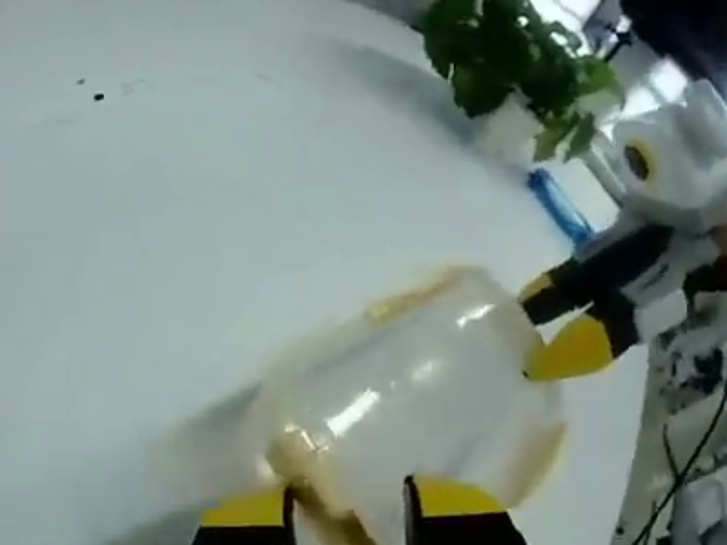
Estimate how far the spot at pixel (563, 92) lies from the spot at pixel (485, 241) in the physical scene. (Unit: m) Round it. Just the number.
0.32
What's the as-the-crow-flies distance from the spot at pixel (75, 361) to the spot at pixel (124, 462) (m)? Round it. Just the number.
0.05
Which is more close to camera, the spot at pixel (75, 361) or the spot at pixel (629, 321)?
spot at pixel (75, 361)
